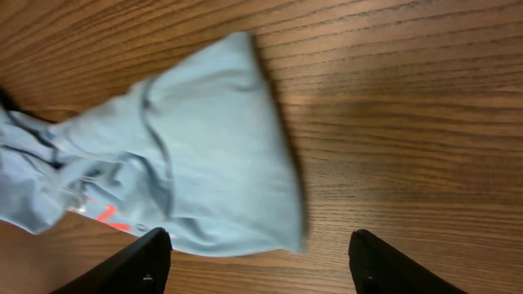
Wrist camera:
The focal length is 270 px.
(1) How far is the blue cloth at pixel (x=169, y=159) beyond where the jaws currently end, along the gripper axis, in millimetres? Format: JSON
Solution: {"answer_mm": 152}
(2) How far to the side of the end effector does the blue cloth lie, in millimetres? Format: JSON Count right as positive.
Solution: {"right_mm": -86}
